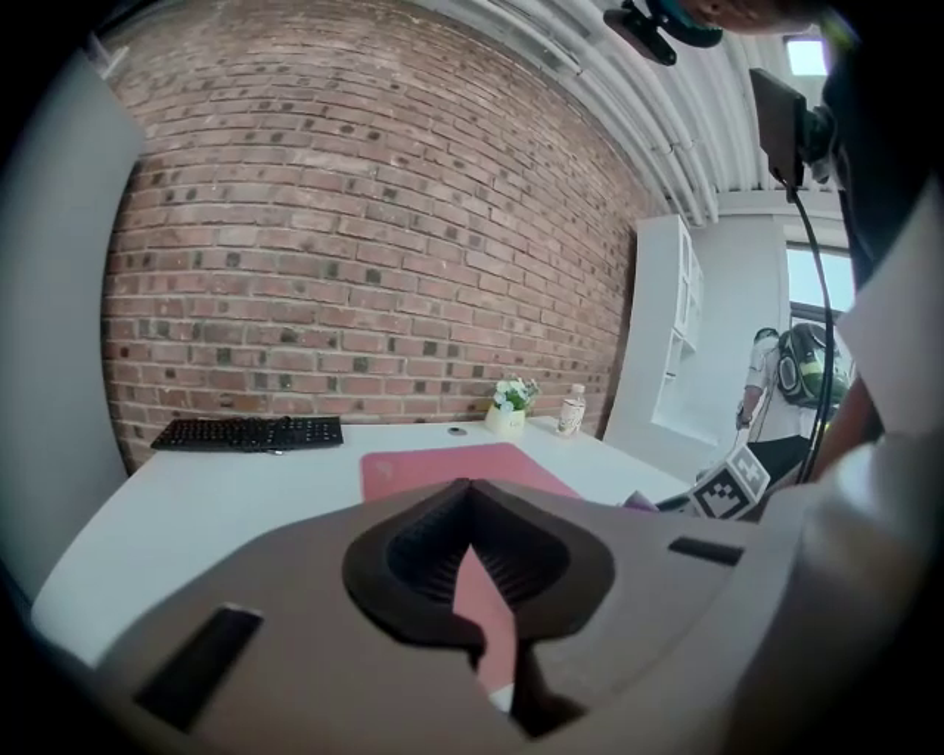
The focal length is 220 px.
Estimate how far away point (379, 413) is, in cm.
61.3
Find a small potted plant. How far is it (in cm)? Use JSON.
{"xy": [512, 400], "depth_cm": 63.3}
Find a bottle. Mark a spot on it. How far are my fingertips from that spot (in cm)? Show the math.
Where the fingertips would meet: pixel (485, 476), depth ~ 11.0 cm
Bottle: pixel (571, 413), depth ~ 68.5 cm
Forward = object depth - fingertip depth = 68.5 - 11.0 = 57.5 cm
Right of the fingertips ~ 32.4 cm
Down from the fingertips ~ 7.5 cm
Straight-line distance = sqrt(forward**2 + right**2 + down**2) = sqrt(57.5**2 + 32.4**2 + 7.5**2) = 66.4 cm
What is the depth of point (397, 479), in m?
0.38
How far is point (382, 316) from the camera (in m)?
0.56
